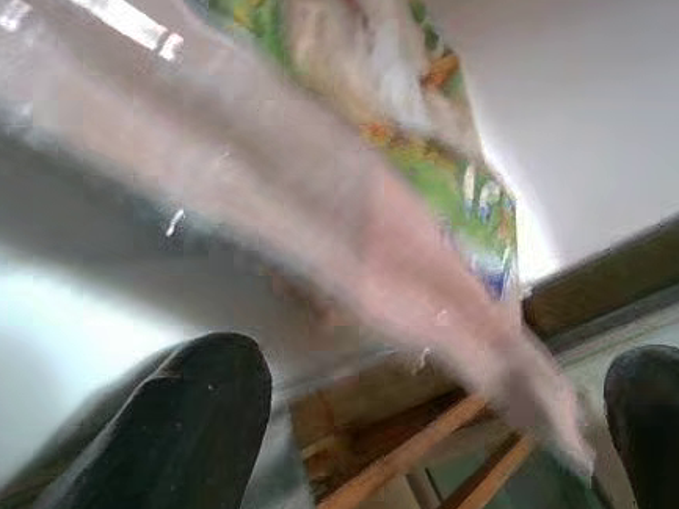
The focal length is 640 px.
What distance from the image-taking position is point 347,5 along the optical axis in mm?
161

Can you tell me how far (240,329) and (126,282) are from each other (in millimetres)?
23

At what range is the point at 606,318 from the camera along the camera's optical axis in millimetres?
282

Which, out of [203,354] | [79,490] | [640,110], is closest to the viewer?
[79,490]

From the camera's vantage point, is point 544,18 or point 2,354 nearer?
point 2,354

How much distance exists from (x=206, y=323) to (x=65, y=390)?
0.084ft

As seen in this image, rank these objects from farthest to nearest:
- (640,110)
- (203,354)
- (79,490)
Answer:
(640,110) → (203,354) → (79,490)

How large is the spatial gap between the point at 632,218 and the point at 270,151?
0.224 metres

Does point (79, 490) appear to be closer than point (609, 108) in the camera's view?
Yes

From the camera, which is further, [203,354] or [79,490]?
[203,354]

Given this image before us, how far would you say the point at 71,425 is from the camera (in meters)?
0.089

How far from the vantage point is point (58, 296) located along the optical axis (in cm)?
9.1

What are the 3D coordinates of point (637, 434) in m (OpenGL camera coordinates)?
(0.042, -0.026, -0.086)

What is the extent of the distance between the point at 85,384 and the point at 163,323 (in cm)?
1.6

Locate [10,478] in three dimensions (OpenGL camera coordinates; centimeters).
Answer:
(-4.1, -2.8, -8.1)

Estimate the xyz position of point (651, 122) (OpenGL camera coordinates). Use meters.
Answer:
(0.129, 0.055, -0.258)

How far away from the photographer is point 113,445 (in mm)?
66

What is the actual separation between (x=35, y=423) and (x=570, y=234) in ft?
0.811

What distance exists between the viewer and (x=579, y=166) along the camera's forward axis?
0.274 m

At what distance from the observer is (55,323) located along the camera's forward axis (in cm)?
9.0

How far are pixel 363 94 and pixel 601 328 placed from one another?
0.187m

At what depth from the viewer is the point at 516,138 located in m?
0.282

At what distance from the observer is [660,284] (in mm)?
271
